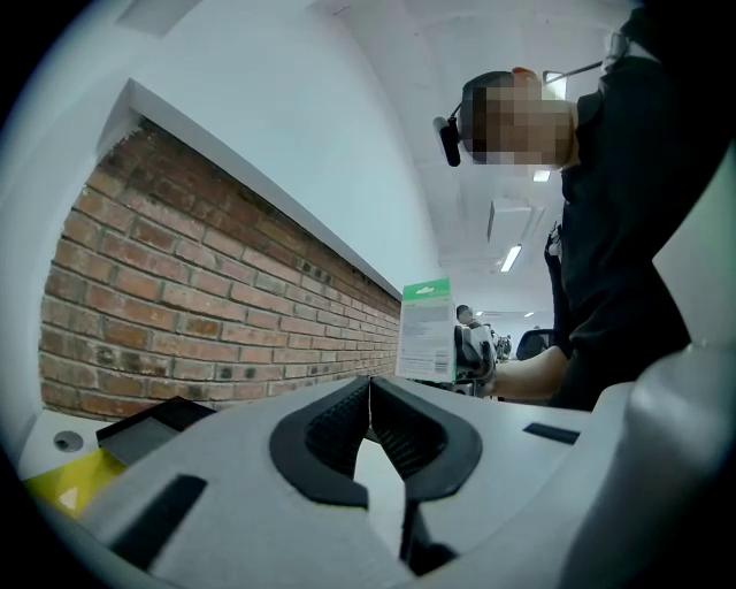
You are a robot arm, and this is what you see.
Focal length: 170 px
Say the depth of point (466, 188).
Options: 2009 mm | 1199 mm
2009 mm
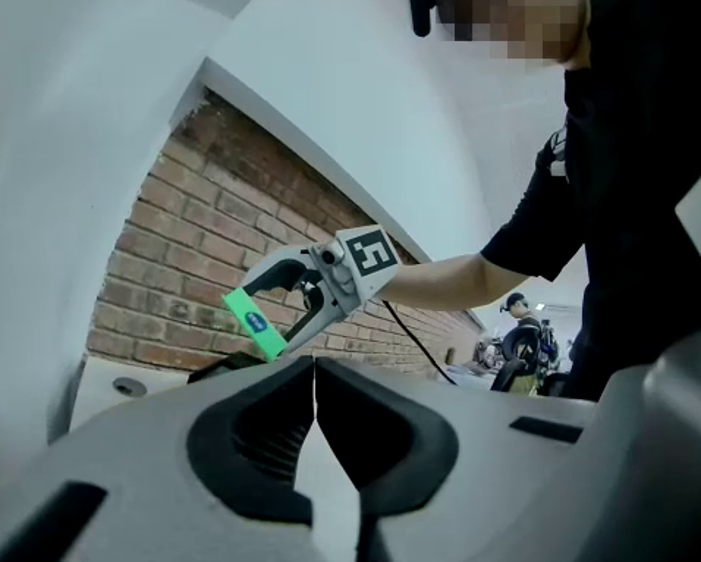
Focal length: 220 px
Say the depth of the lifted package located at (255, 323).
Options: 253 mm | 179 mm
179 mm
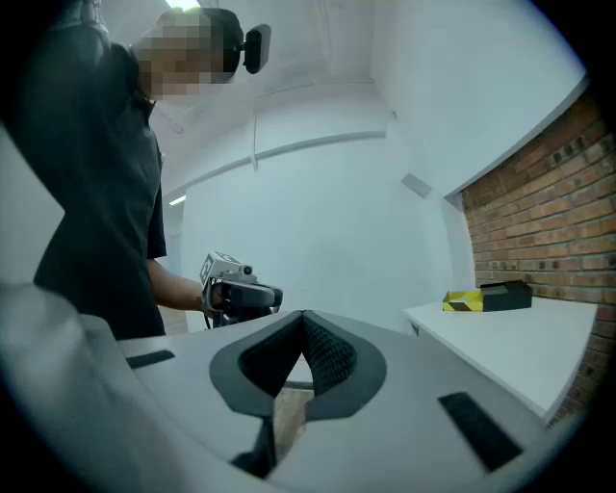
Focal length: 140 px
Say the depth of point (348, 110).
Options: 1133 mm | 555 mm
1133 mm
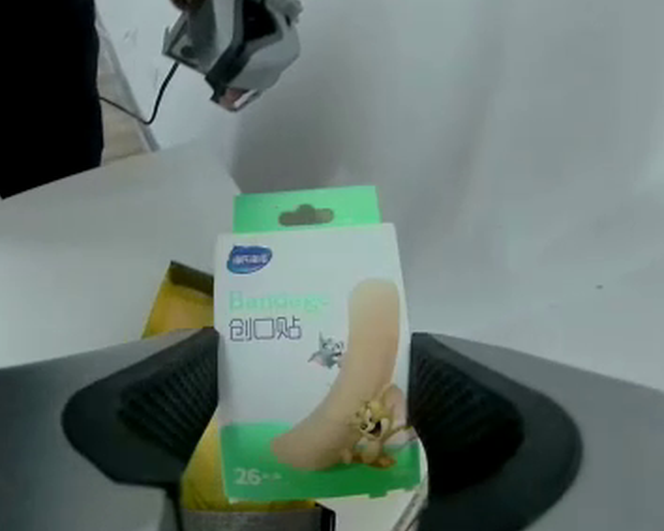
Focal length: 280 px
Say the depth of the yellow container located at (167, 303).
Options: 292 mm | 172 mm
292 mm
